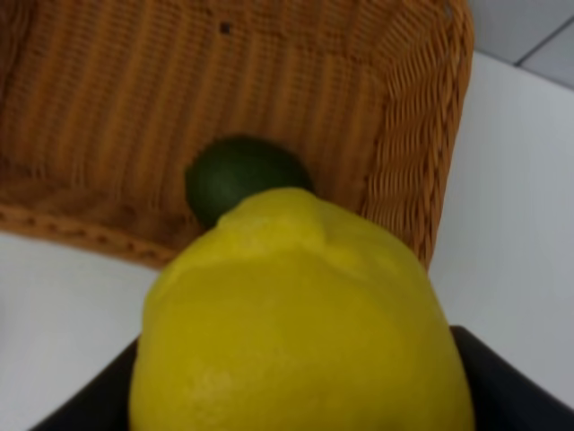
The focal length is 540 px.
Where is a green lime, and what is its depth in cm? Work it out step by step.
Location: (243, 175)
Endpoints: (186, 194), (294, 155)
Size in the image = sqrt((294 - 186)^2 + (194 - 155)^2) = 115 px
Physical size: about 6.7 cm
Depth = focal length * physical size / size in the image = 540 * 6.7 / 115 = 31.5 cm
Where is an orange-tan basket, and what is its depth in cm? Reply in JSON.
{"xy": [108, 100], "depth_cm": 36.3}
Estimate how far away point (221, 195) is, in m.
0.290
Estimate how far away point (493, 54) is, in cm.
40.4
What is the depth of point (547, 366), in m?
0.099
